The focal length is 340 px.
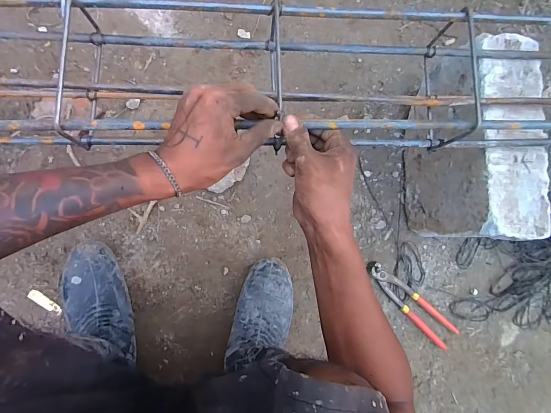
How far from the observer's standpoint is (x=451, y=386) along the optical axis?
0.69m

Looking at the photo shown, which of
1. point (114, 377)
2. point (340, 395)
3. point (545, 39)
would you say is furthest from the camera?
point (545, 39)

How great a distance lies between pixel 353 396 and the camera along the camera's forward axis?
0.22 metres

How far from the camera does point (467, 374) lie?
27.13 inches

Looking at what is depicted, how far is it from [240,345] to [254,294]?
84mm

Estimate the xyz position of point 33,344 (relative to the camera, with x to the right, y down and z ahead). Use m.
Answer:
(-0.181, 0.103, 0.247)

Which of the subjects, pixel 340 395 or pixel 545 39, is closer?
pixel 340 395

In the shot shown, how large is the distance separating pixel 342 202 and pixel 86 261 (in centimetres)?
43.5

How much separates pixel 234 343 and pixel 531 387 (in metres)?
0.61

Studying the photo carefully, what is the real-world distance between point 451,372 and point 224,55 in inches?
29.57

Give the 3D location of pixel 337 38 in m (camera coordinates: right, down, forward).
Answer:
(0.119, -0.325, 0.645)

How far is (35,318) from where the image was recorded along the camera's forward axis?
570mm

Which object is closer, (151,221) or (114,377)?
(114,377)

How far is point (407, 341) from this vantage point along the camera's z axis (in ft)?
2.17

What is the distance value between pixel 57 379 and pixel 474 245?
708 millimetres

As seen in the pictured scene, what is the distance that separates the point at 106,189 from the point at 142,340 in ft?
1.46

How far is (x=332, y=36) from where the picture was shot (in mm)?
644

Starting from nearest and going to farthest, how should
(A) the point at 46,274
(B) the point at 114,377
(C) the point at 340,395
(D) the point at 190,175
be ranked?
(C) the point at 340,395, (D) the point at 190,175, (B) the point at 114,377, (A) the point at 46,274

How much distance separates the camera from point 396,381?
0.35 metres

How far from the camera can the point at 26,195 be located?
0.23 m

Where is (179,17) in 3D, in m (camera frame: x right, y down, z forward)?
(-0.176, -0.345, 0.600)

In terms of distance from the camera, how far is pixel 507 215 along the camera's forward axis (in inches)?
18.23

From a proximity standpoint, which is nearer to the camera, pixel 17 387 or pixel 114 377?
pixel 17 387
